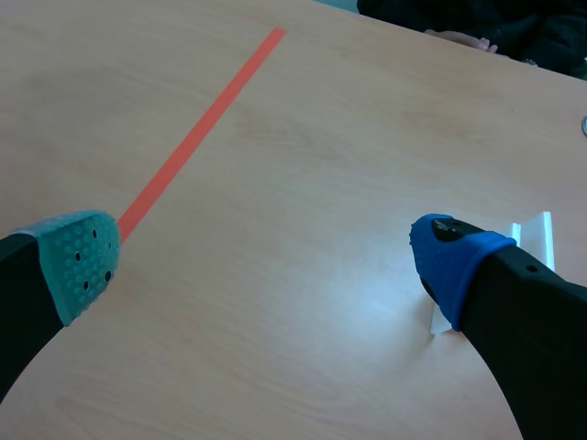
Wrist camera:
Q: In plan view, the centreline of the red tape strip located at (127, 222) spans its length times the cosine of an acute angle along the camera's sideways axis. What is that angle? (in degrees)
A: ~66°.
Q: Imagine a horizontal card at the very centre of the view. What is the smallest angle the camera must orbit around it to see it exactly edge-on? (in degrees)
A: ~61°.
